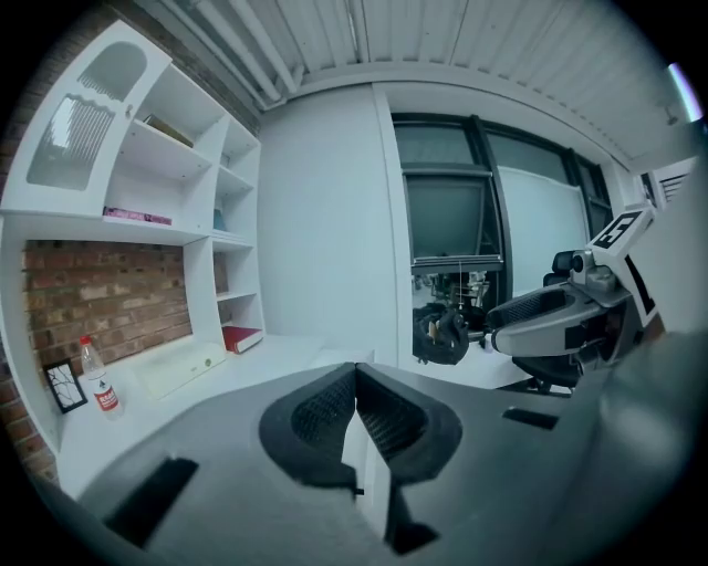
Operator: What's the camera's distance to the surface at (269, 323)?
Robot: 46.1 inches
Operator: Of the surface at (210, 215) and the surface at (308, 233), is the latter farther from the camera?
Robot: yep
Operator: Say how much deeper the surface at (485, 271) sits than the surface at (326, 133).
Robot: 8.5 inches
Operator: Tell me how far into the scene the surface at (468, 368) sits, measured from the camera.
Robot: 37.9 inches
